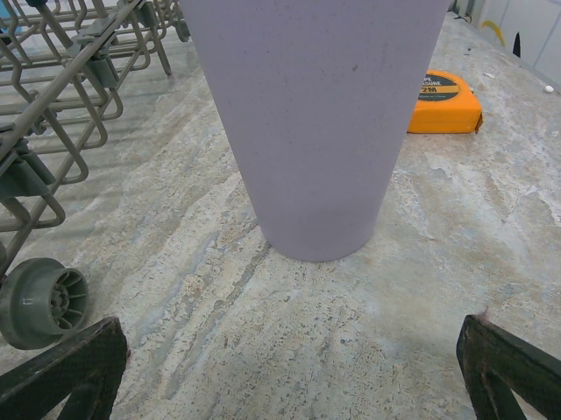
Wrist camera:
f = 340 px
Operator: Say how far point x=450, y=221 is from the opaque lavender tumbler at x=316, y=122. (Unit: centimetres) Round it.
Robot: 11 cm
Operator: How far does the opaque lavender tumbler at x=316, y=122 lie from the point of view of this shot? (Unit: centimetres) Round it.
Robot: 10 cm
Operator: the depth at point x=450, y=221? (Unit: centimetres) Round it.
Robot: 18 cm
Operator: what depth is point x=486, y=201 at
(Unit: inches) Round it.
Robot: 7 in
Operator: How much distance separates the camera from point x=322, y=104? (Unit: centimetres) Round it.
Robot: 10 cm
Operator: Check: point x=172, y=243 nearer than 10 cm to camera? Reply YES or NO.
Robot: NO
